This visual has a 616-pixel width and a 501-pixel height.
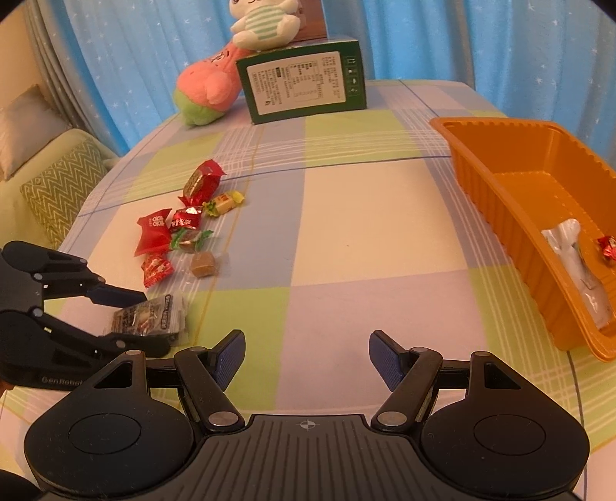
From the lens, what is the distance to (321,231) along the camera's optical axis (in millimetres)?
265

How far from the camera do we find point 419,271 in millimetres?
219

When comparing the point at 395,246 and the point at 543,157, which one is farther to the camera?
the point at 543,157

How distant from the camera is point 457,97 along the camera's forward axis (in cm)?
45.6

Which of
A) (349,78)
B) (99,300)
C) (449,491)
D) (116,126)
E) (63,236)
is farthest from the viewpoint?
(116,126)

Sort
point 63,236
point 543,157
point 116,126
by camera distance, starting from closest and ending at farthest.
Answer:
point 543,157, point 63,236, point 116,126

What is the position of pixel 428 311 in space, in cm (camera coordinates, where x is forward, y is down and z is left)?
(19.5, 3.2, -8.8)

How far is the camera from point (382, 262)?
231 millimetres

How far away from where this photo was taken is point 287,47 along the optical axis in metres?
0.37

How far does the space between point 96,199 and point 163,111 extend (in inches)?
30.37

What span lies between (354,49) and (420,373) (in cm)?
47.1

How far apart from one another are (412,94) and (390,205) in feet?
1.23

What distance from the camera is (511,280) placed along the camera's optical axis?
194 mm

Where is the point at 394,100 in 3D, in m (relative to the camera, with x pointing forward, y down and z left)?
(0.458, -0.308, -0.164)

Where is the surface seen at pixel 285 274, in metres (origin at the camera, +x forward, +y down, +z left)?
(0.240, 0.006, 0.017)

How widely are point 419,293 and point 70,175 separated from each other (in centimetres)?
130.1

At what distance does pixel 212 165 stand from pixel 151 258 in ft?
0.46

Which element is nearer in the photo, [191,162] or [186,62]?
[191,162]

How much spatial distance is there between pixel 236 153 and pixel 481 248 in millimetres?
344

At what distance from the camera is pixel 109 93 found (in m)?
0.90

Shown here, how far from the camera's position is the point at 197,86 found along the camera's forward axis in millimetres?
455

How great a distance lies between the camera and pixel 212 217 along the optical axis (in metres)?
0.31

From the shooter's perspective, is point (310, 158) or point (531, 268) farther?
point (310, 158)
